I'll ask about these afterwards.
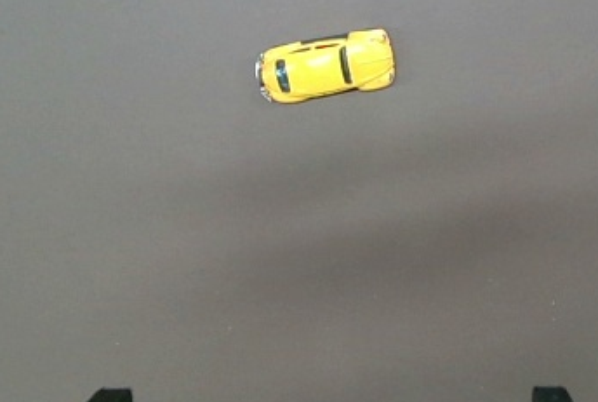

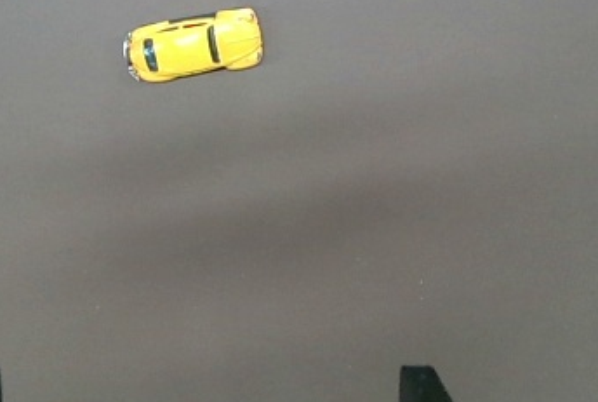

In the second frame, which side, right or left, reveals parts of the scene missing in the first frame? Right.
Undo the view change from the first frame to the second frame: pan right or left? Left.
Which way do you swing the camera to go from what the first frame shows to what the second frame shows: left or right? Right.
